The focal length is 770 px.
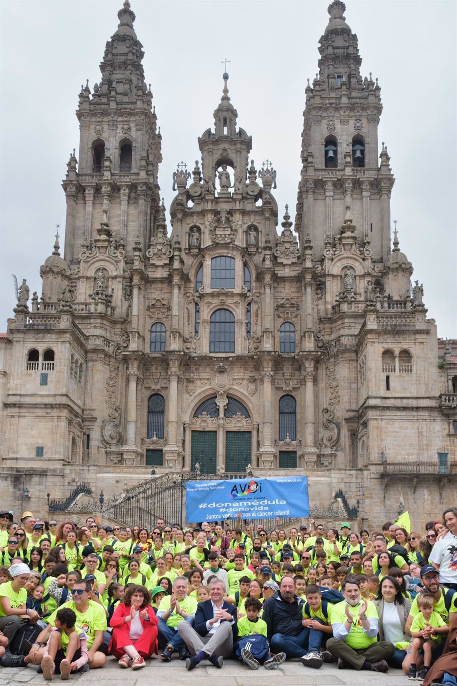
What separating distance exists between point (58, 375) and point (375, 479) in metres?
17.1

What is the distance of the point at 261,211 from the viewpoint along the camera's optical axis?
48.8 metres

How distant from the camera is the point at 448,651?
10.5 m

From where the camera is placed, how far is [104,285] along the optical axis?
46.8 metres

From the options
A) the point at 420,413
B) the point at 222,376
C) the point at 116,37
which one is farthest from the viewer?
the point at 116,37

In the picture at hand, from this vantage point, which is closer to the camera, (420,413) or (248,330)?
(420,413)

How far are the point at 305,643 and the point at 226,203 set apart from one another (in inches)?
1536

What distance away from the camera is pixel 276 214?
49.3 meters

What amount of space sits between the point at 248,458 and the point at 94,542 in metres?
29.7

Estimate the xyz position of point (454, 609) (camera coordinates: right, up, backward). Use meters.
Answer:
(3.21, -3.78, -10.95)

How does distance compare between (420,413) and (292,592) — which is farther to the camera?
(420,413)

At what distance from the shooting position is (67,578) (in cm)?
1236

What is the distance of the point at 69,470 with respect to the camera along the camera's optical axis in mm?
37812

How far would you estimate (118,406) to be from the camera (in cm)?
4550

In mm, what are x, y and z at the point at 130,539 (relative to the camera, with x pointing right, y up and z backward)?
(-2209, -4401, -17312)

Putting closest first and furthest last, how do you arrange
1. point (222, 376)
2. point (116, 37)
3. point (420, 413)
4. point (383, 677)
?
1. point (383, 677)
2. point (420, 413)
3. point (222, 376)
4. point (116, 37)

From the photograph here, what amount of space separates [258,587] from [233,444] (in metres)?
33.1

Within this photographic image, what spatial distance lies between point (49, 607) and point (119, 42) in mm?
49983

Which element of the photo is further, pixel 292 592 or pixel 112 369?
pixel 112 369

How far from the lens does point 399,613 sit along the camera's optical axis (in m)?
12.4

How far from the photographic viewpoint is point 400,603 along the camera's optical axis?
12.4 m

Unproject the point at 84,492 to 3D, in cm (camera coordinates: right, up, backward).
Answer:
(-680, -704, -3644)

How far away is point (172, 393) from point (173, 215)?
11801 mm
